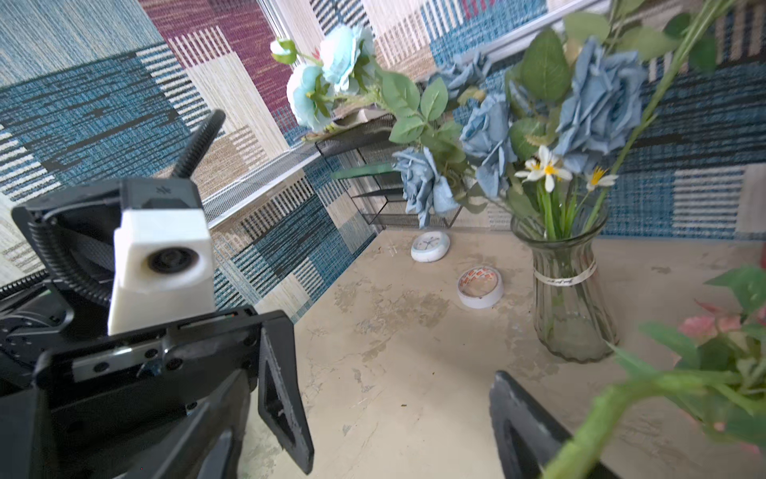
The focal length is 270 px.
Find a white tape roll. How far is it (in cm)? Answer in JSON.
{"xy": [480, 283], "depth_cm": 57.3}
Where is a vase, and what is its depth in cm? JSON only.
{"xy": [575, 328], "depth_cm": 37.2}
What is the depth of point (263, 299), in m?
0.806
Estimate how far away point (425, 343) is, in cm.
53.8
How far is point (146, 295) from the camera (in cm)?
13.1
